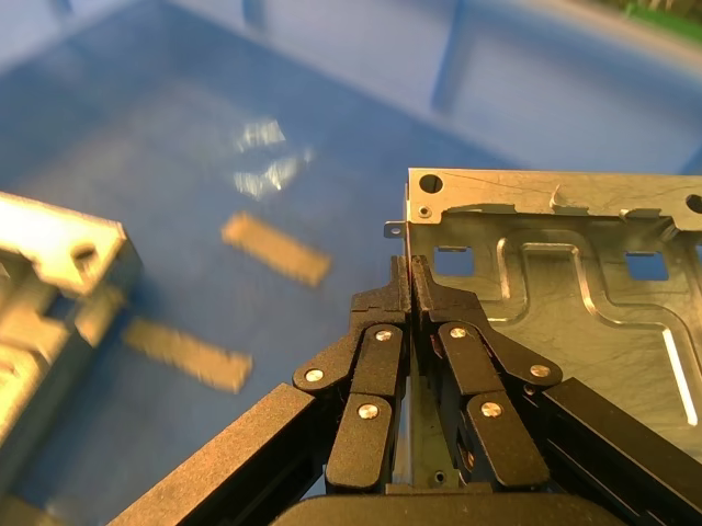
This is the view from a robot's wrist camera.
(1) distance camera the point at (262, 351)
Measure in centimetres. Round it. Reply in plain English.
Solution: The point at (262, 351) appears at a camera distance of 21cm.
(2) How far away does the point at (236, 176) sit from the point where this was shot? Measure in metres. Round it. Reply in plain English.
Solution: The point at (236, 176) has a depth from the camera of 0.27m.
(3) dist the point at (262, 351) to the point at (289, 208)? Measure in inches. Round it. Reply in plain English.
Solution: Measured in 3D, the distance from the point at (262, 351) to the point at (289, 208) is 3in.
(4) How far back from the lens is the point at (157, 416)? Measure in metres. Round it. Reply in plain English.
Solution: The point at (157, 416) appears at a camera distance of 0.20m.
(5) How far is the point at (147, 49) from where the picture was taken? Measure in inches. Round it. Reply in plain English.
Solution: The point at (147, 49) lies at roughly 12in from the camera.
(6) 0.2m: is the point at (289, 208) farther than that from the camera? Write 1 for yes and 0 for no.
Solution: 1
